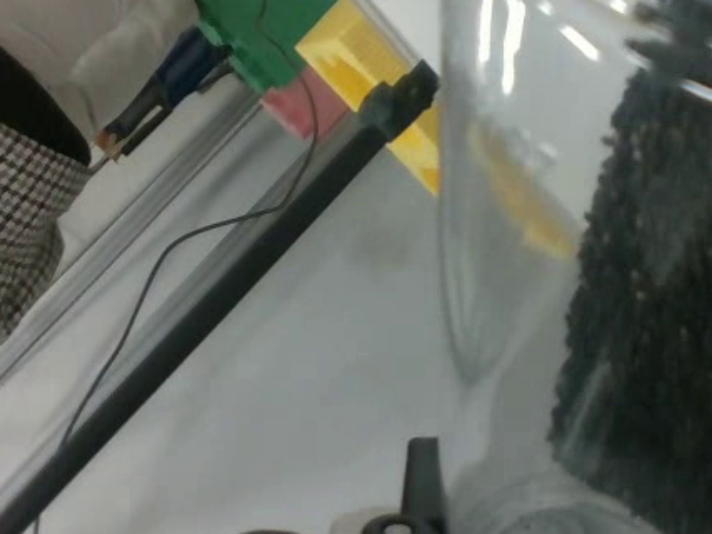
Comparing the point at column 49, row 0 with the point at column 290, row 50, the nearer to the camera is the point at column 49, row 0.
